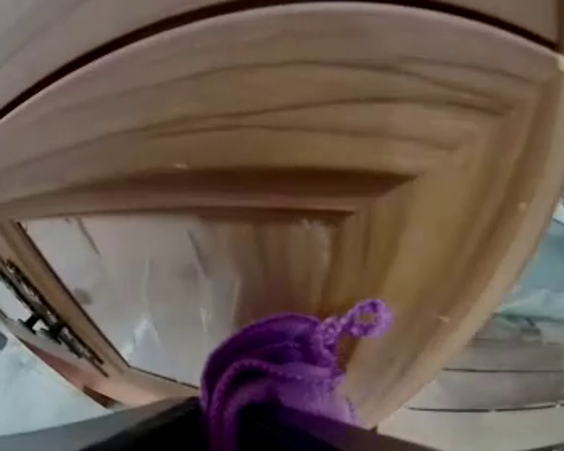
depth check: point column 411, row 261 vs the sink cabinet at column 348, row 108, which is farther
Point column 411, row 261.

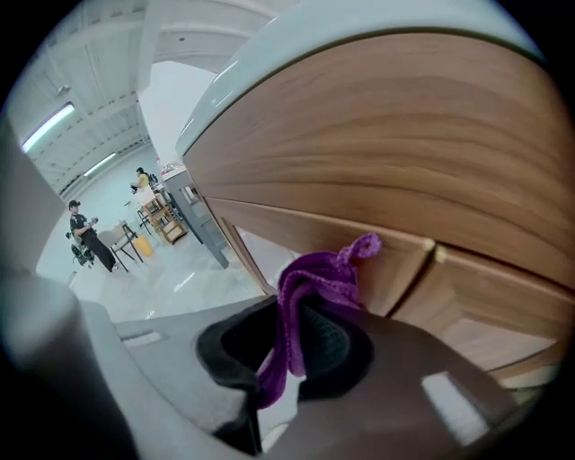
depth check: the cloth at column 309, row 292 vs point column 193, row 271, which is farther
Point column 193, row 271.

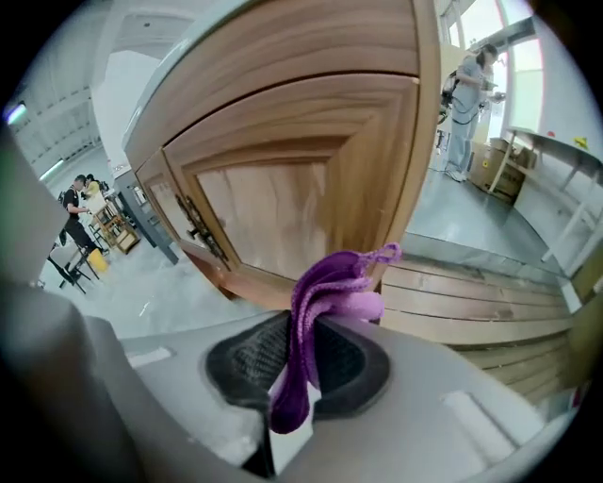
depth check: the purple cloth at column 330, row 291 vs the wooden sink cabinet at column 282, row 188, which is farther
The wooden sink cabinet.

